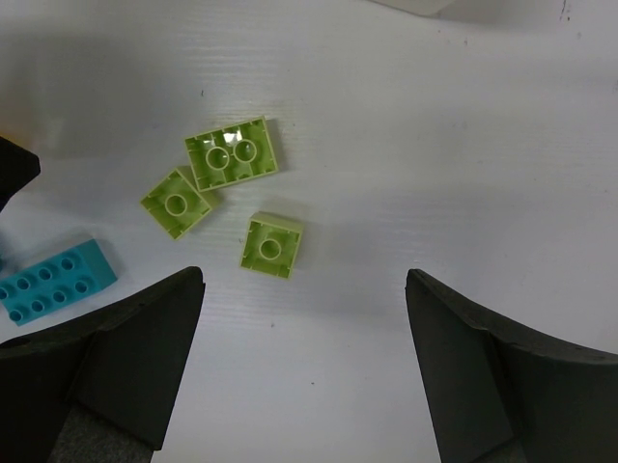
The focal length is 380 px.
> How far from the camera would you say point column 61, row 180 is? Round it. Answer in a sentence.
Point column 61, row 180 lies at roughly 0.24 metres from the camera.
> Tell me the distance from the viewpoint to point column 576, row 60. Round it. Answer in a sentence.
The camera sees point column 576, row 60 at a depth of 0.22 metres.
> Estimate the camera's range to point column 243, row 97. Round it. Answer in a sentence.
In this image, the depth of point column 243, row 97 is roughly 0.22 metres.
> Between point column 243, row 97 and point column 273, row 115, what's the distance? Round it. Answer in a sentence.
Point column 243, row 97 and point column 273, row 115 sit about 0.02 metres from each other.
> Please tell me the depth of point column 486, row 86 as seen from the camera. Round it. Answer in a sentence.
Point column 486, row 86 appears at a camera distance of 0.22 metres.
